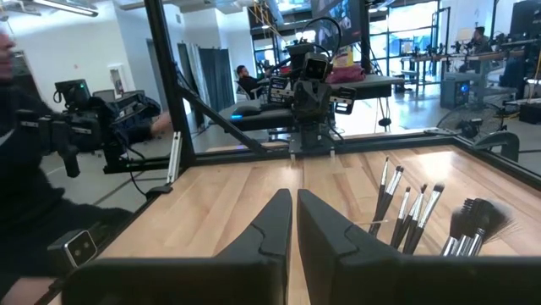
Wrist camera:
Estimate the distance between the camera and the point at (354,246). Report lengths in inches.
2.5 inches

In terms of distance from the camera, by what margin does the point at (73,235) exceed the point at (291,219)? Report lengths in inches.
12.7 inches

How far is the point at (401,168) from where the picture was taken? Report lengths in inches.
13.2 inches

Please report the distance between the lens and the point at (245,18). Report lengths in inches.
187.1 inches

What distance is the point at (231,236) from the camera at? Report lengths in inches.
17.5 inches

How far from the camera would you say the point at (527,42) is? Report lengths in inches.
141.0 inches

